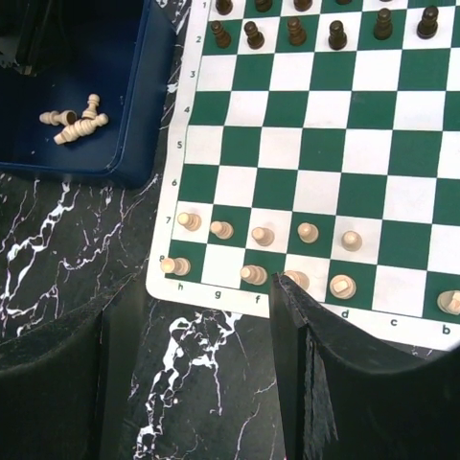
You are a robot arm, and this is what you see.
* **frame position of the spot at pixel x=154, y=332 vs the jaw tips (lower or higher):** lower
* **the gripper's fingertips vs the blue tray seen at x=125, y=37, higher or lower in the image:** lower
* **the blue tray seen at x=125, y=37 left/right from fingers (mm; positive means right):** -95
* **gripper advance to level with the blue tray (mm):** 365
